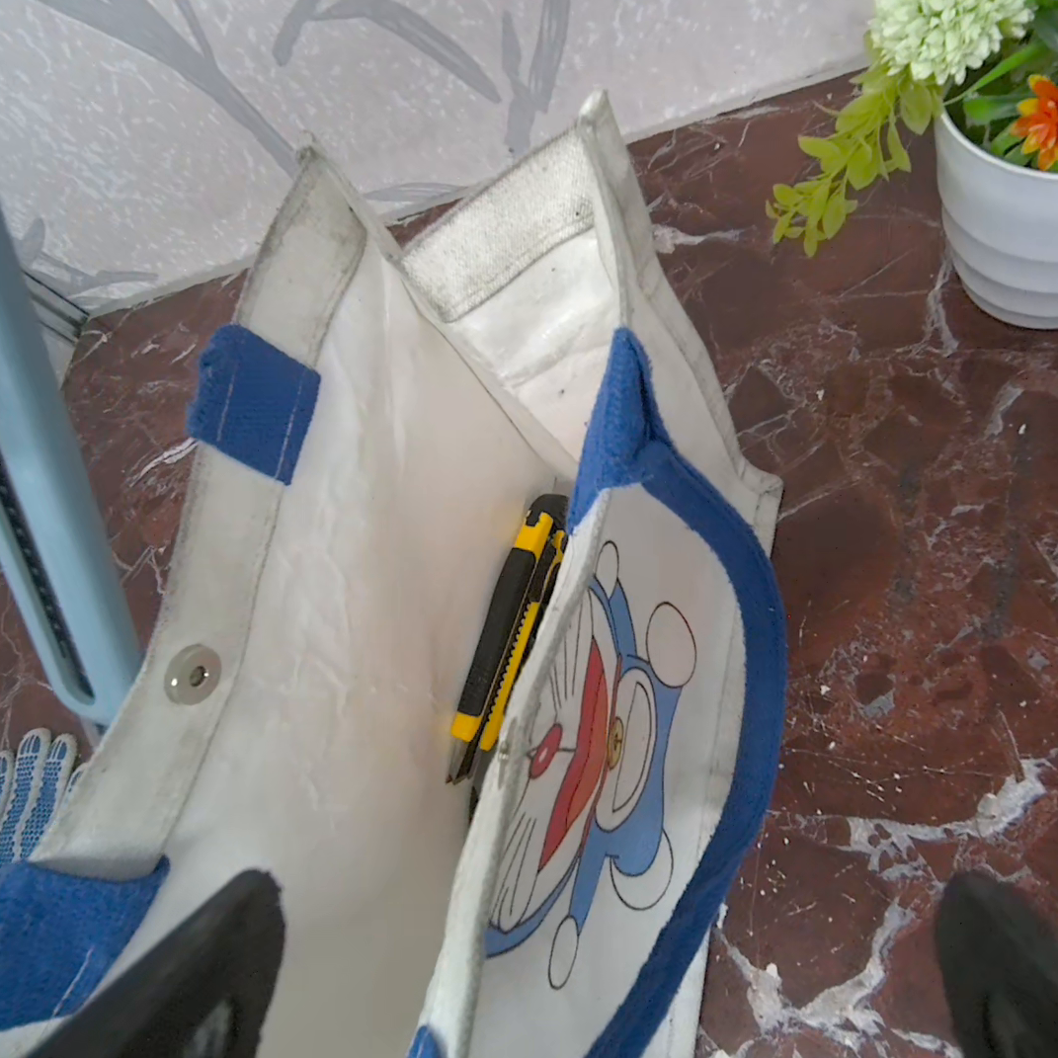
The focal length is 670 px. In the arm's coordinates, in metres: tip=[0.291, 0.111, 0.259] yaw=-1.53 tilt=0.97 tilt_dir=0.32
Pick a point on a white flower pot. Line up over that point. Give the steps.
White flower pot: at (1056, 242)
Where the gripper would land: (807, 879)
Error right in the picture: about 0.143 m
Error up in the picture: about 0.230 m
Picture right, in the arm's axes = (cos(yaw), sin(yaw)) = (cos(-1.53), sin(-1.53)) = (0.041, -0.999)
Picture up, in the arm's axes = (-sin(yaw), cos(yaw)) = (0.999, 0.041)
Move = error right * picture right + error up * picture up = 0.143 * (0.041, -0.999) + 0.230 * (0.999, 0.041) = (0.236, -0.133) m
New position = tip + move = (0.291, 0.111) + (0.236, -0.133) = (0.527, -0.022) m
Length of the move = sqrt(0.236^2 + (-0.133)^2) = 0.271 m
Lined up before the move (within 0.02 m)? 0.271 >= 0.02, so no
